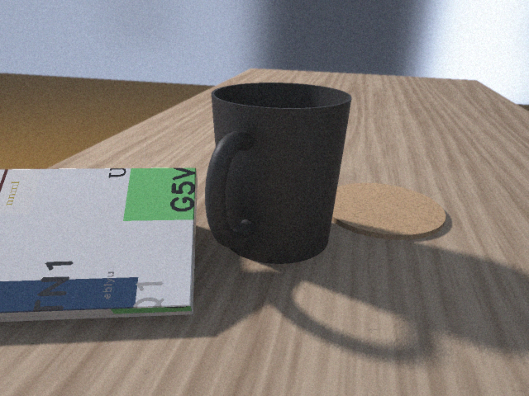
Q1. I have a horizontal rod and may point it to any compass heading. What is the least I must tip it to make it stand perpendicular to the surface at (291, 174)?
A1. About 3°.

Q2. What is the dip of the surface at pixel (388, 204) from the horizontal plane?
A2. About 0°.

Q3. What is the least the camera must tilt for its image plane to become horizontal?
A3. About 66°.

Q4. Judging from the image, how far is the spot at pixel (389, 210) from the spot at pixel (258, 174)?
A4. About 132 millimeters.

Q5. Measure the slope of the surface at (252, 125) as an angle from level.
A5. About 87°.

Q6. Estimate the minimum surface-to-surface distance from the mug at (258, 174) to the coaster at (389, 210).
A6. About 11 millimeters.

